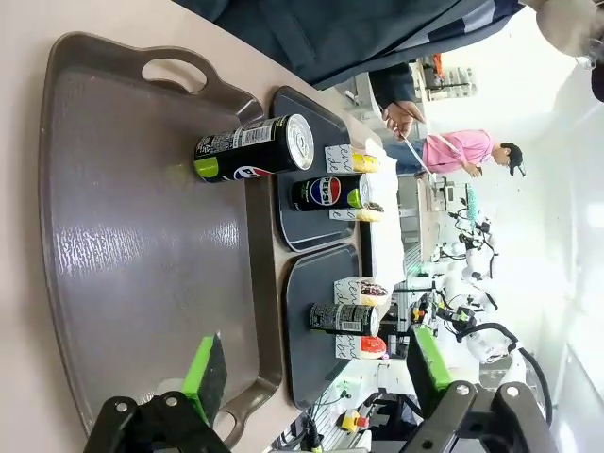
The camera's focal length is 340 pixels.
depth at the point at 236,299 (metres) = 0.397
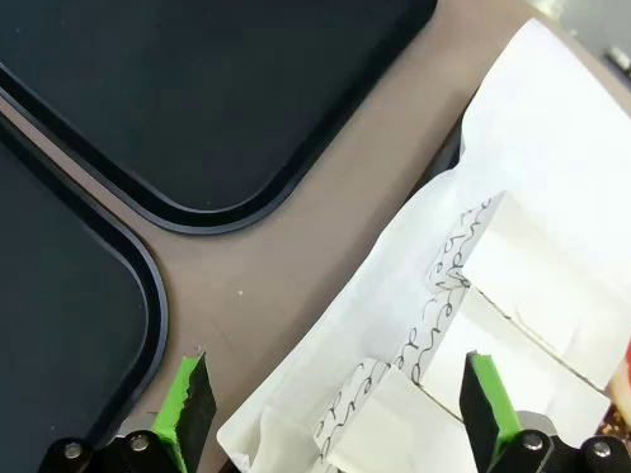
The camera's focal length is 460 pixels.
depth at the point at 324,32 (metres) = 0.277
